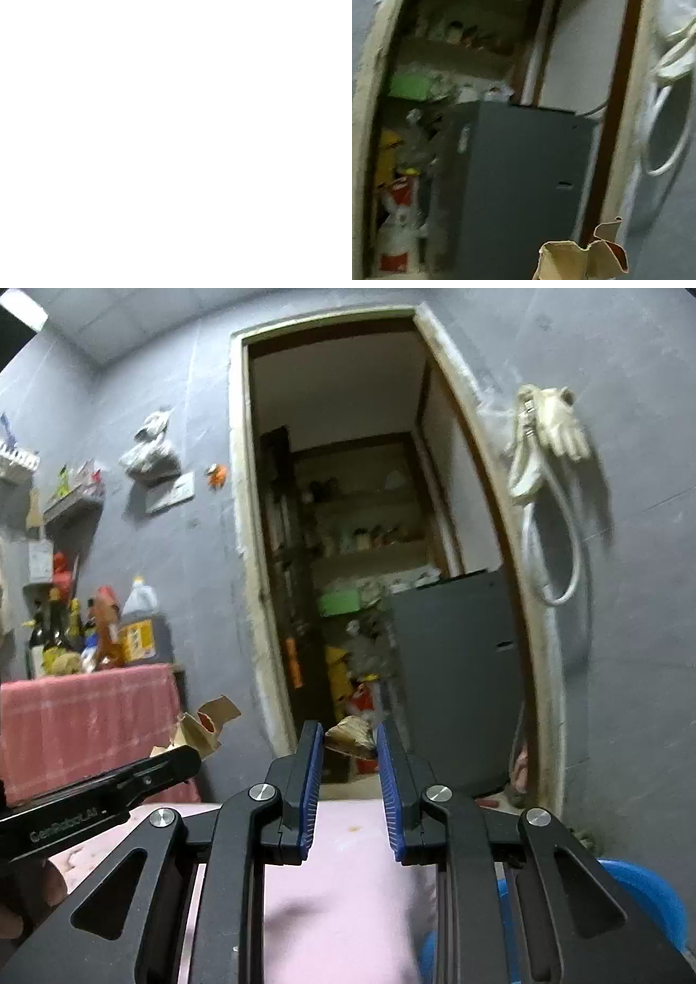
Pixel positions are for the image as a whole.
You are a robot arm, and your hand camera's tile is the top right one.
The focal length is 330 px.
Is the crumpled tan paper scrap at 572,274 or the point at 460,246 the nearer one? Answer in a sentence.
The nearer to the camera, of the crumpled tan paper scrap at 572,274 and the point at 460,246, is the crumpled tan paper scrap at 572,274.
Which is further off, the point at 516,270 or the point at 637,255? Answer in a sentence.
Between the point at 516,270 and the point at 637,255, the more distant from the lens is the point at 516,270.
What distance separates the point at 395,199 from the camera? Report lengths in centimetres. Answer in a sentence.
From the viewpoint of this photo, the point at 395,199 is 149.7 centimeters away.
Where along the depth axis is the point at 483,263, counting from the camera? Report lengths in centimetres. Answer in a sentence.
From the look of it, the point at 483,263 is 111.8 centimeters from the camera.
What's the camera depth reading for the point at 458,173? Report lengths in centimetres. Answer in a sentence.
The point at 458,173 has a depth from the camera of 118.2 centimeters.
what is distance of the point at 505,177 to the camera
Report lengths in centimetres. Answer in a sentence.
The point at 505,177 sits 114.5 centimeters from the camera.
